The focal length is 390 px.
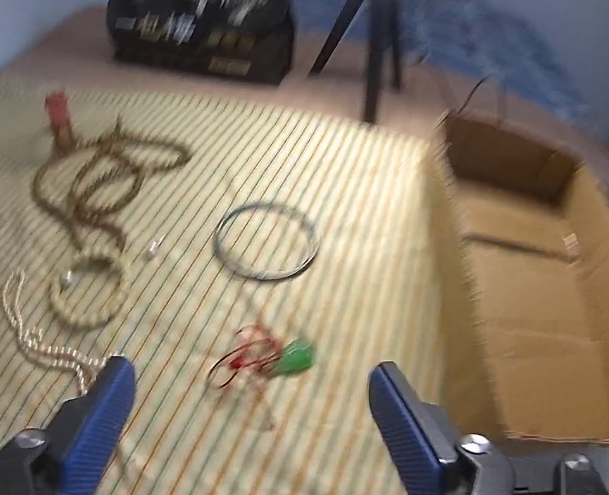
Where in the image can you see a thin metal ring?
(267, 243)

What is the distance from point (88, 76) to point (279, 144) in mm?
282

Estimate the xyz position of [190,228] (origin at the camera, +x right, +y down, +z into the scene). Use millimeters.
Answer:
(-81, -14, 267)

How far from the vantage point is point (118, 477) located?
0.523 ft

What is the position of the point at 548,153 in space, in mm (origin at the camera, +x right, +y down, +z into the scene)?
(235, -89, 310)

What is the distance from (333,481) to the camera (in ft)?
0.580

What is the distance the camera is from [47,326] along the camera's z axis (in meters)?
0.205

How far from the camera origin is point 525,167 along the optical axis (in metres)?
0.325

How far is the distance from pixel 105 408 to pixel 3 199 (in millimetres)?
292

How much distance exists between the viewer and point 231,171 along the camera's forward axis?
30.9 cm

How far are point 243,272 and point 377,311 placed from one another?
9.0cm

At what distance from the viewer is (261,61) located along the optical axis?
1.293 feet

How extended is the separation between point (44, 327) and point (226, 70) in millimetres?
336

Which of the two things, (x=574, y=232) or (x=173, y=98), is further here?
(x=173, y=98)

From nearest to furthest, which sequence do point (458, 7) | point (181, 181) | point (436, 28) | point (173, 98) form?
point (181, 181), point (173, 98), point (436, 28), point (458, 7)

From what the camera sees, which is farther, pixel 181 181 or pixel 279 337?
pixel 181 181

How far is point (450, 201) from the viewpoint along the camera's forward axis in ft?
0.749

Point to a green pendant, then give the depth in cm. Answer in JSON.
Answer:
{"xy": [296, 357], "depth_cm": 21.8}

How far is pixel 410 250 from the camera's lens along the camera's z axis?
0.280 metres

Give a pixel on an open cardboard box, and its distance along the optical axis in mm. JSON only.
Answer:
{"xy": [555, 287], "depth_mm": 275}
